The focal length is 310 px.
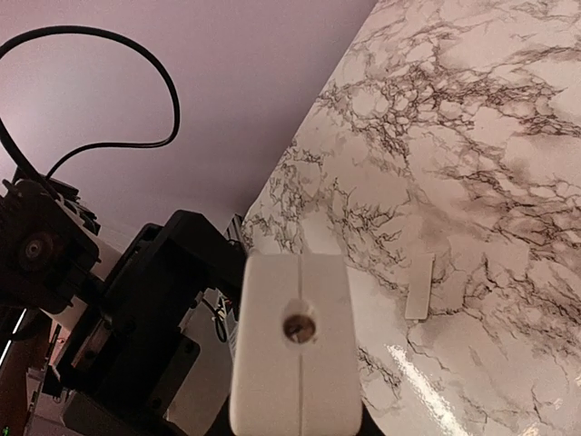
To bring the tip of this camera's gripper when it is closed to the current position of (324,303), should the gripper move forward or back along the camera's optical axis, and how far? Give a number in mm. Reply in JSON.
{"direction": "back", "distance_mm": 43}

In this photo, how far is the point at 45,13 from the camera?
443 millimetres

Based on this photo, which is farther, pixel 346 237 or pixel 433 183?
pixel 346 237

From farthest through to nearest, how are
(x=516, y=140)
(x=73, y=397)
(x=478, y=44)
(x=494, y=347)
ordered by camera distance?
(x=478, y=44)
(x=516, y=140)
(x=494, y=347)
(x=73, y=397)

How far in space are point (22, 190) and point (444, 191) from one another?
318mm

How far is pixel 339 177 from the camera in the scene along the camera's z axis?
0.45 metres

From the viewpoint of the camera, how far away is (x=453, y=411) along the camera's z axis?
18.3cm

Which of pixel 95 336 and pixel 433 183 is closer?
pixel 95 336

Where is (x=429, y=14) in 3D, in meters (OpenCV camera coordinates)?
(0.238, -0.328, 0.397)

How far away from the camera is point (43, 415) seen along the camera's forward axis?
208.0 cm

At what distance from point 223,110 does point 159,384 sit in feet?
1.99

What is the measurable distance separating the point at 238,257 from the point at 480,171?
0.785 feet

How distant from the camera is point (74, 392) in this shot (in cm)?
9.9

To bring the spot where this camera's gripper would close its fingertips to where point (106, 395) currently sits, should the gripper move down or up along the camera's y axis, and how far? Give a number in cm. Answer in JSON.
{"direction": "down", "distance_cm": 3.5}

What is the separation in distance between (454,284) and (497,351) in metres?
0.07

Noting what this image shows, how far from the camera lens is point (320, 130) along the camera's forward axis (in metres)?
0.57

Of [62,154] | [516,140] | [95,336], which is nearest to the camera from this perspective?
[95,336]

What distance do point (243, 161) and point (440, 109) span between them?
0.48 metres

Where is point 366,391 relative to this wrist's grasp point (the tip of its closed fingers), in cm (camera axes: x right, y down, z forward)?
(7.7, 11.7, 16.8)

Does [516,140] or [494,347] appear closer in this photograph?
[494,347]

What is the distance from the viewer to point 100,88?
55.9 centimetres

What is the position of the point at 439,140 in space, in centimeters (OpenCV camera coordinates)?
(17.1, -8.3, 30.7)

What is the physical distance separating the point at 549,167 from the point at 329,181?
323mm

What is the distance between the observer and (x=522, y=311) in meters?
0.17

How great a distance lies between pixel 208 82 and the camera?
622 mm

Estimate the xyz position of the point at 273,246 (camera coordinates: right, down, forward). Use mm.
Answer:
(-17, 53, 547)

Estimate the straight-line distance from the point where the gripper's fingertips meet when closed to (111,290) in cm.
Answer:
9.6
